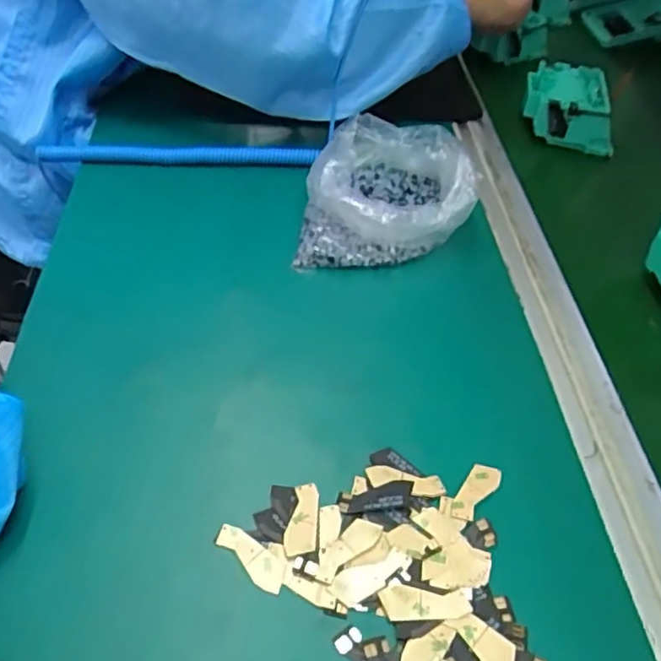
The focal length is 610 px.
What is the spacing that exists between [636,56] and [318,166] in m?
0.53

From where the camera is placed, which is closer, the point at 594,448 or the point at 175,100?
the point at 594,448

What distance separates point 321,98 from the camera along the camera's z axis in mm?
464

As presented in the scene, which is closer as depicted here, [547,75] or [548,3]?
[547,75]

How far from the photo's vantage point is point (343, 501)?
11.33 inches

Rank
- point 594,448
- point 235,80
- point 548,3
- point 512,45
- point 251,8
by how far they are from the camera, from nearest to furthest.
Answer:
point 594,448, point 251,8, point 235,80, point 512,45, point 548,3

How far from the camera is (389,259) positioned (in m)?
0.41

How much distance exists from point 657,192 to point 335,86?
0.31 metres

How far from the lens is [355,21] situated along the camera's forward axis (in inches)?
17.27

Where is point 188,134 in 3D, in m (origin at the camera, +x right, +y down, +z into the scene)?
(-0.122, -0.169, 0.531)

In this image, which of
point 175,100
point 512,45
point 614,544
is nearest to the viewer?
point 614,544

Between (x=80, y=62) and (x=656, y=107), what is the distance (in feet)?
2.28

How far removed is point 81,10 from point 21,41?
0.205 ft

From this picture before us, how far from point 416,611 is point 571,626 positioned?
66mm

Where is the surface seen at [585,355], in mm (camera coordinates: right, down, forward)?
(152, 15, 371)

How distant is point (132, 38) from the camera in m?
0.45

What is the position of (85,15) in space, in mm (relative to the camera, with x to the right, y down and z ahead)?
(-179, -230, 451)

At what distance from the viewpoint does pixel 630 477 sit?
0.32 m

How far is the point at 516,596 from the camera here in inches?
10.40

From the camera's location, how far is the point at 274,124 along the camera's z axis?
52.4cm

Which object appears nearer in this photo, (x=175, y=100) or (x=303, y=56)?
(x=303, y=56)

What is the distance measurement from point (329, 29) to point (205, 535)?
338 mm

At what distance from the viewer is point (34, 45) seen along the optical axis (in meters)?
0.47
